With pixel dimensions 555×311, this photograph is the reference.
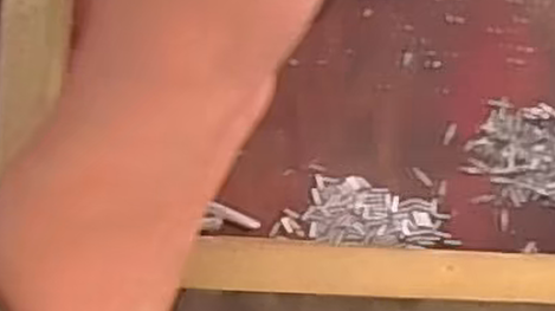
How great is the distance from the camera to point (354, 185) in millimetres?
313

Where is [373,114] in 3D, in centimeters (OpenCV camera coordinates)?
(3.4, -1.5, 31.6)

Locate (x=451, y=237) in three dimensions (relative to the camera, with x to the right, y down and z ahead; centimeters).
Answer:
(6.2, 2.9, 31.1)

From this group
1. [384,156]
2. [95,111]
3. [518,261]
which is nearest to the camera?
[95,111]

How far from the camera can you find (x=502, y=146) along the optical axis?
1.032 feet

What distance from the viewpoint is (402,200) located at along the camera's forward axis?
31.3 cm

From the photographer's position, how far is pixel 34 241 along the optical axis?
0.688 feet

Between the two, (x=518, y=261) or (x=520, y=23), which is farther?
(x=520, y=23)

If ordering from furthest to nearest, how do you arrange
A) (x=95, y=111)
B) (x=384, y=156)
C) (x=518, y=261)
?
(x=384, y=156) → (x=518, y=261) → (x=95, y=111)

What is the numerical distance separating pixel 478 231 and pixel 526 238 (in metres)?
0.017

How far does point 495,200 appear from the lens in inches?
12.32

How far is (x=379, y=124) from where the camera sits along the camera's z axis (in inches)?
12.42

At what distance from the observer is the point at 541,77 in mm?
317

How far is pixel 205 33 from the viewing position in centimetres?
19.1

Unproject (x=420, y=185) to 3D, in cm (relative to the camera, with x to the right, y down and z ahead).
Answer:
(5.1, 1.0, 31.4)

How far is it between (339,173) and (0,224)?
13.4cm

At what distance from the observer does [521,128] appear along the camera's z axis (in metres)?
0.315

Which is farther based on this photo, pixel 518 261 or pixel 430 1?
pixel 430 1

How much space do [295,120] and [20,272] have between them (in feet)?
0.423

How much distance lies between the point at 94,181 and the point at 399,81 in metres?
0.143

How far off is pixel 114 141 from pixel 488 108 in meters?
0.160

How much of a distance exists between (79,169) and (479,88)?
6.43 inches
